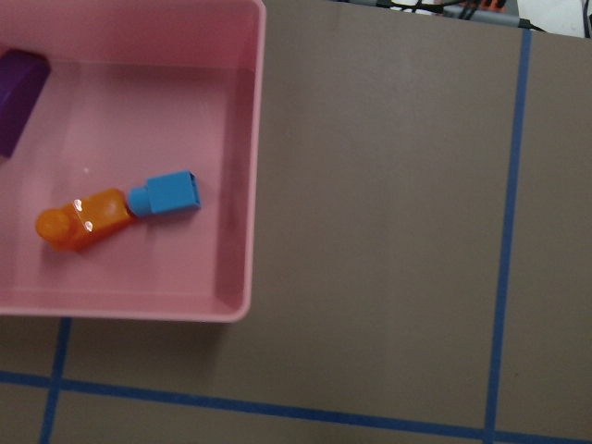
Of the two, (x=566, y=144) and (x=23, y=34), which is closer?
(x=23, y=34)

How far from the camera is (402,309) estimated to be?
398mm

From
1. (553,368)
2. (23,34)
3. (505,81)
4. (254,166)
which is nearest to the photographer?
(254,166)

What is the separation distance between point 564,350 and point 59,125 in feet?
1.71

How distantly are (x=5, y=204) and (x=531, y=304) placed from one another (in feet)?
1.64

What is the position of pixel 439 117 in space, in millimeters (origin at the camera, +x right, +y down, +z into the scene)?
(140, -101, 420)

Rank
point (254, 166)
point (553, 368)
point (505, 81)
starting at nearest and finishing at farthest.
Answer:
1. point (254, 166)
2. point (553, 368)
3. point (505, 81)

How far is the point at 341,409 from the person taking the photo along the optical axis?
1.266ft

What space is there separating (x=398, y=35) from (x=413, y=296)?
0.847 feet

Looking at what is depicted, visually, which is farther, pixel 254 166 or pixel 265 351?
pixel 265 351

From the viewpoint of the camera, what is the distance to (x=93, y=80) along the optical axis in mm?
410

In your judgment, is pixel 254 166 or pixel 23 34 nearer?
pixel 254 166

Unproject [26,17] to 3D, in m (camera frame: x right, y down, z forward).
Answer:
(-0.222, -0.167, 0.348)

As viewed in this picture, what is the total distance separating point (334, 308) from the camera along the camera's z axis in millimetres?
395

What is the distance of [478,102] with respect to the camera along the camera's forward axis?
0.42m

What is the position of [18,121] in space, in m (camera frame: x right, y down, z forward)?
(-0.255, -0.091, 0.390)

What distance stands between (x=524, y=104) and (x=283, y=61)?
9.57 inches

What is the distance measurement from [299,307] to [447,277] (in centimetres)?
14.2

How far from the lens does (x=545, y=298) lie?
0.41m

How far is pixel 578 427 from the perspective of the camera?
1.287 ft

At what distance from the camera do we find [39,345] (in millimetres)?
382

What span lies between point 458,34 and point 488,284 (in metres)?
0.25

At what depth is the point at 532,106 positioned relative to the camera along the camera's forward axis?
1.397ft
